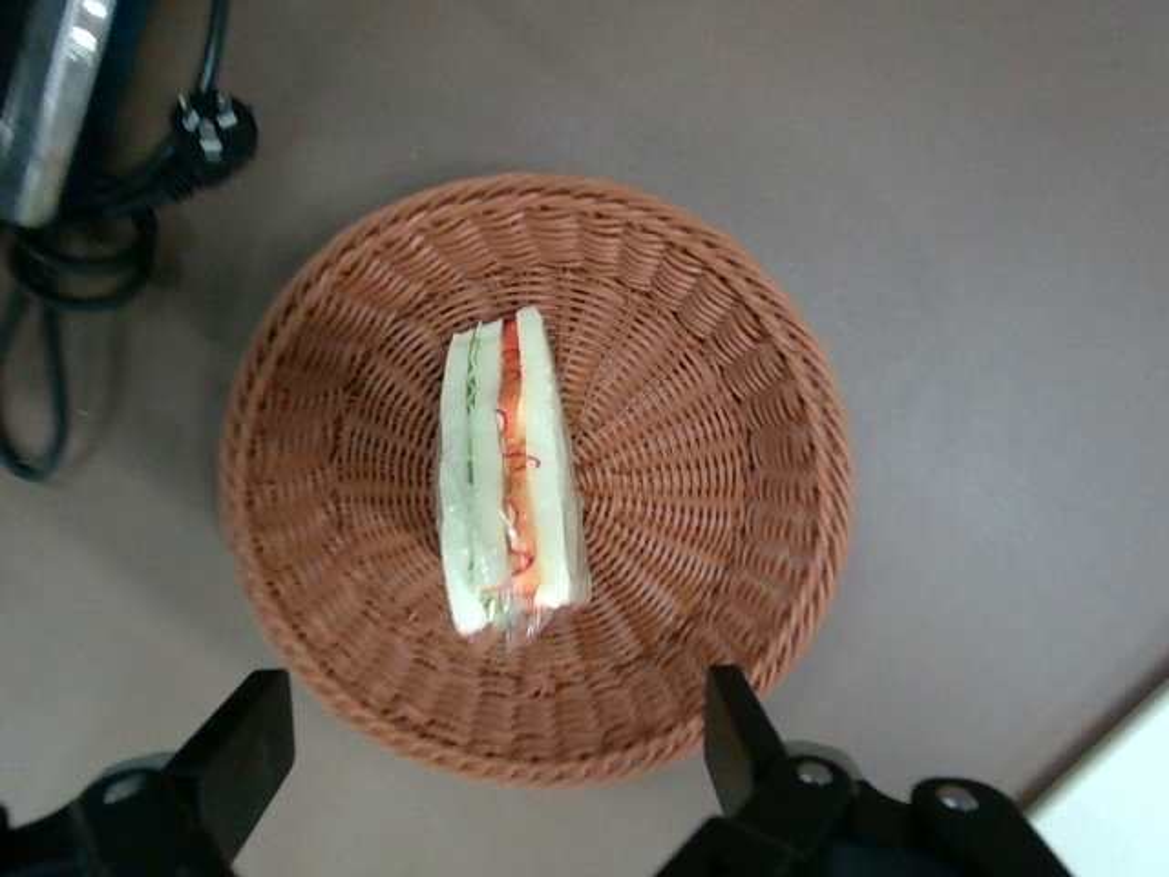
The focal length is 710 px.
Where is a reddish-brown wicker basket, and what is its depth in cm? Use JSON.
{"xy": [696, 379], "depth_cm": 35.8}
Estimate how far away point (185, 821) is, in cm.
9.8
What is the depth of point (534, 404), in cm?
30.2
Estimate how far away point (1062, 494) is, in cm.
37.7
